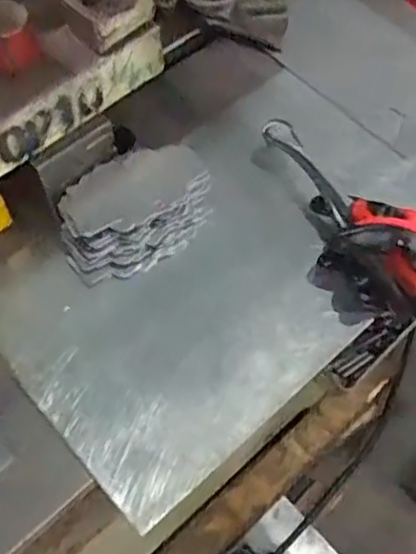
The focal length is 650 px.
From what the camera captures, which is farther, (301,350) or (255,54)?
(255,54)

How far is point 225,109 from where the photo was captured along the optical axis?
0.665 metres

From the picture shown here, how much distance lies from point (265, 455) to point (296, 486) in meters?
0.110

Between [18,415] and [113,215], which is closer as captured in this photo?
[18,415]

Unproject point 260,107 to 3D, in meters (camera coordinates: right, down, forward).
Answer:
(0.054, -0.174, 0.658)

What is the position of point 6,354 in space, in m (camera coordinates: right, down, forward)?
(-0.163, 0.063, 0.532)

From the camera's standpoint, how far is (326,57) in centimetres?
71.2

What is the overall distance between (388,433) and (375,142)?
3.594ft

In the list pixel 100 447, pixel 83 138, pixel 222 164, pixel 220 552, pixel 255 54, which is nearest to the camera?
pixel 100 447

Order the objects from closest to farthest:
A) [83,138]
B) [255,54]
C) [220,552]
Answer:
[83,138], [255,54], [220,552]

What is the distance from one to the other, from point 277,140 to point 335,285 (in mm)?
146

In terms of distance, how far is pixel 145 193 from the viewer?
1.894 ft

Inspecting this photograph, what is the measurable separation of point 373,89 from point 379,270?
0.266 metres

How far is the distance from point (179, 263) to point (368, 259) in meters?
0.171

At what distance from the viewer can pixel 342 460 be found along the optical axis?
1.322 meters

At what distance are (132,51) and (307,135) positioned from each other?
204mm

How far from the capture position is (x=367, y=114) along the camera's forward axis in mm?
661

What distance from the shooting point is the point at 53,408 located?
515 millimetres

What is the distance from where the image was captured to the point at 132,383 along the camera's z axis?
530mm

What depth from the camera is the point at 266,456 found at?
1.247 metres

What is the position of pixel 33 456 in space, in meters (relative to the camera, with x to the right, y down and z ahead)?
(-0.133, 0.138, 0.501)

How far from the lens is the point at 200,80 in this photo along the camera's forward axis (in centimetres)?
66.1
